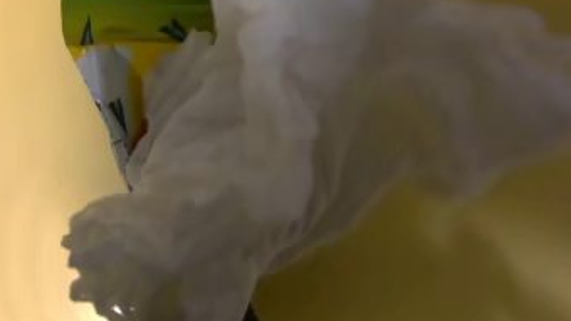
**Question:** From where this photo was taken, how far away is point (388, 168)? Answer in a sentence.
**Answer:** The photo places point (388, 168) at a depth of 10.3 centimeters.

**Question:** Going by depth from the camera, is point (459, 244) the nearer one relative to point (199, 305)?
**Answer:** no

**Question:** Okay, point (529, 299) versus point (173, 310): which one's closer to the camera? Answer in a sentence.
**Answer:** In the depth comparison of point (529, 299) and point (173, 310), the closer one is point (173, 310).

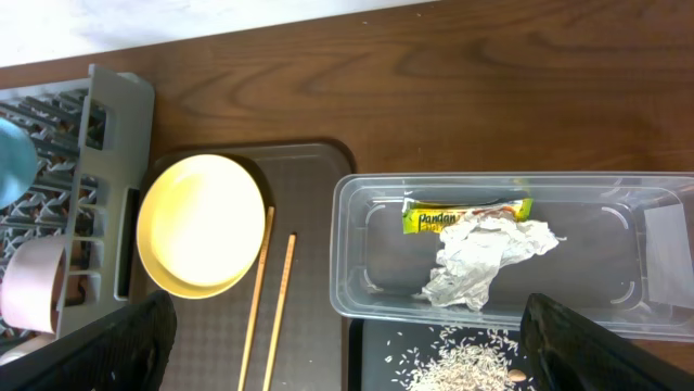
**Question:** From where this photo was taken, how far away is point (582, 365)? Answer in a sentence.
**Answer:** The photo places point (582, 365) at a depth of 7.3 centimeters.

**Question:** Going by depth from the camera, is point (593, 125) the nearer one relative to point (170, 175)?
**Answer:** yes

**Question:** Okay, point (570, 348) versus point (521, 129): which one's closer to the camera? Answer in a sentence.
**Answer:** In the depth comparison of point (570, 348) and point (521, 129), the closer one is point (570, 348).

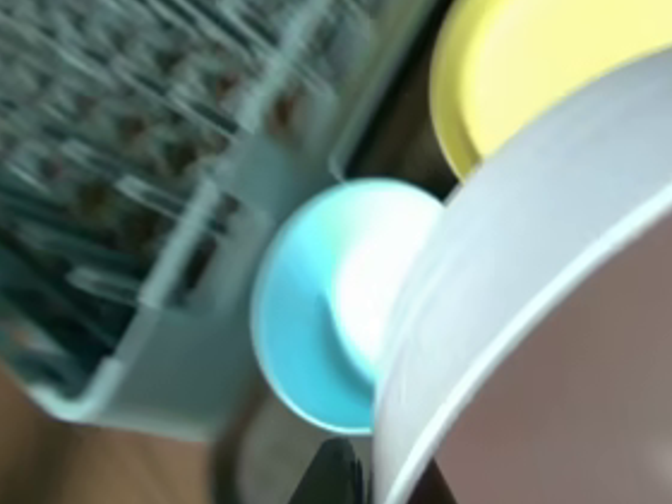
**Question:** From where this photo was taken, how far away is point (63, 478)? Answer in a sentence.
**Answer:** The photo places point (63, 478) at a depth of 49.8 centimeters.

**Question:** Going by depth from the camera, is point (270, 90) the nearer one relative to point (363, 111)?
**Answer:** yes

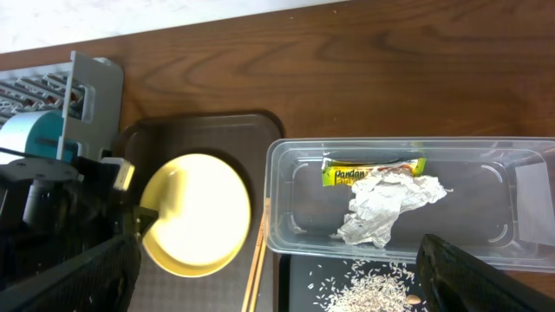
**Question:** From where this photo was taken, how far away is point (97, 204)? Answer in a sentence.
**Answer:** The photo places point (97, 204) at a depth of 34.2 centimeters.

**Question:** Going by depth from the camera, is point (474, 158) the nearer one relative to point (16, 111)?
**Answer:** yes

